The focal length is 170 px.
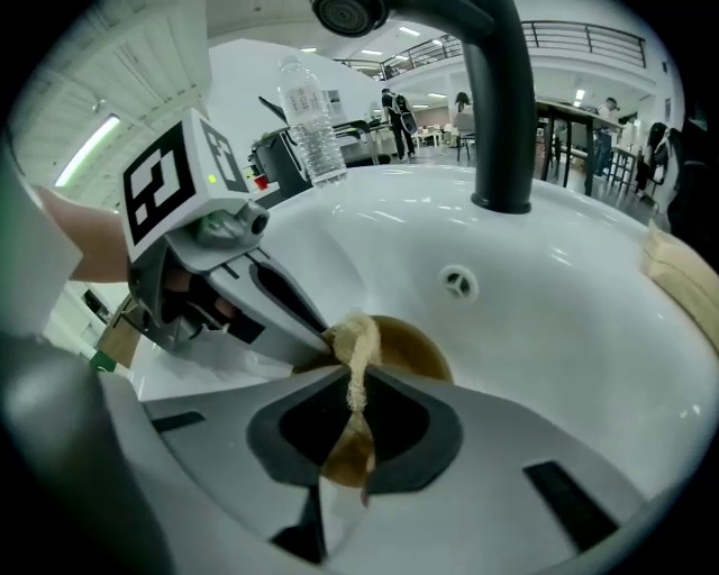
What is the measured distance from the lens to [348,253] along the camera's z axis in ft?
0.650

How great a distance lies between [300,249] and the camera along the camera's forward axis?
21.5 cm

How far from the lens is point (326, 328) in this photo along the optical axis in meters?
0.142

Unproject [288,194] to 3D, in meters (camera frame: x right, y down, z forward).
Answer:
(-1.032, -1.270, 2.161)

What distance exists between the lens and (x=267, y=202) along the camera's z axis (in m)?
0.802

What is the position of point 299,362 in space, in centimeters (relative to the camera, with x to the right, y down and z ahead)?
(-4.6, 5.9, 11.7)

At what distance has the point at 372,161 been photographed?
81.8cm

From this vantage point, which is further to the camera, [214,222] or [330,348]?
[330,348]

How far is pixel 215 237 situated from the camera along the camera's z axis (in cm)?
7.6

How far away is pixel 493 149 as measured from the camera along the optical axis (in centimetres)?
6.6

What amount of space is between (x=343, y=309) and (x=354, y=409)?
4.39 inches

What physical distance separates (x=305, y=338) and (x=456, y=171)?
0.201 meters

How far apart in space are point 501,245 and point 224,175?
16.5 cm

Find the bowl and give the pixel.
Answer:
(418, 350)

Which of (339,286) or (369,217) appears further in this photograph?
(339,286)

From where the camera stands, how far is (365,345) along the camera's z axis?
0.113 m

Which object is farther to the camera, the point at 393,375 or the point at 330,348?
the point at 330,348

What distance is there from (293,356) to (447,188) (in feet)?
0.603
